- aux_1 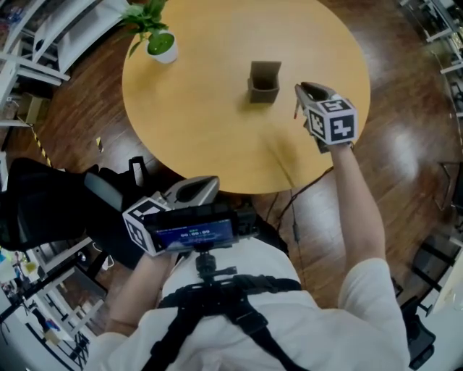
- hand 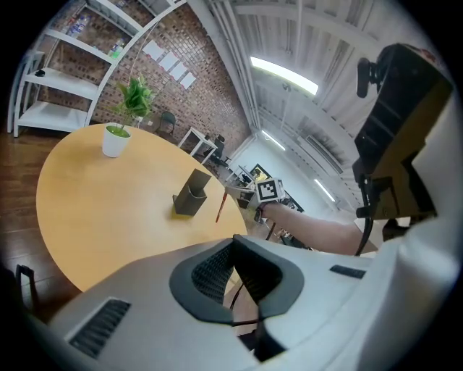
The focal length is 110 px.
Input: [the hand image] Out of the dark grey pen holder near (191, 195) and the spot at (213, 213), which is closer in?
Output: dark grey pen holder near (191, 195)
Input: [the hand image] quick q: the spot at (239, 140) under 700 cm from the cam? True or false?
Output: True
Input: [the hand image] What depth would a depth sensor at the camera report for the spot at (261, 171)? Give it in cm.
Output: 443.1
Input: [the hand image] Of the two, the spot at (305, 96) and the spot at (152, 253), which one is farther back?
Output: spot at (305, 96)
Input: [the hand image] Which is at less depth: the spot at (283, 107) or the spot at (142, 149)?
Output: spot at (142, 149)
